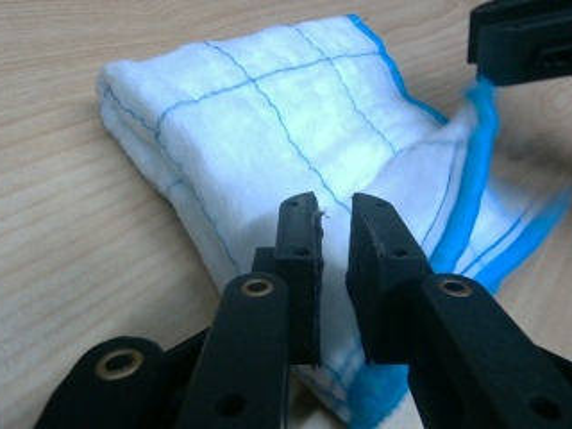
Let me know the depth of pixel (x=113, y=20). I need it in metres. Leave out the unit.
0.174
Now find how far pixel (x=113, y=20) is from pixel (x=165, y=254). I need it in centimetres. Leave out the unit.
11.8
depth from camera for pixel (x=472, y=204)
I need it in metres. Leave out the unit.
0.126
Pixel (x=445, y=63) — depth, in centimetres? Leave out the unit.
25.6
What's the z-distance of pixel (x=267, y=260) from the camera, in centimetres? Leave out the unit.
8.0
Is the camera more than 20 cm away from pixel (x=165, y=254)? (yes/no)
no
